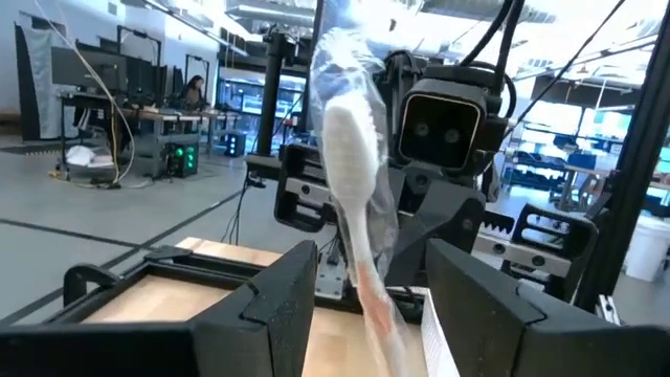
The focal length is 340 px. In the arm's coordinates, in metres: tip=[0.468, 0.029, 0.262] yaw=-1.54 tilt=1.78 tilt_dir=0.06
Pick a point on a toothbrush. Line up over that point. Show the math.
Toothbrush: at (348, 134)
Spot straight below the gripper: (369, 251)
Gap right in the image ≈ -0.012 m
Gap up in the image ≈ -0.013 m, after correcting for the viewing angle (in raw pixels, the point is above the landing spot)
Image right, in the arm's axes = (cos(yaw), sin(yaw)) = (cos(-1.54), sin(-1.54)) = (0.031, -1.000)
Image up, in the arm's axes = (-sin(yaw), cos(yaw)) = (1.000, 0.031)
Move = gap right × image right + gap up × image up = -0.012 × (0.031, -1.000) + (-0.013) × (1.000, 0.031) = (-0.013, 0.012) m
Goal = tip + move = (0.468, 0.029) + (-0.013, 0.012) = (0.455, 0.041) m
Distance to move = √((-0.013)² + 0.012²) = 0.018 m
Lined up before the move (within 0.02 m)? 0.018 < 0.02, so yes
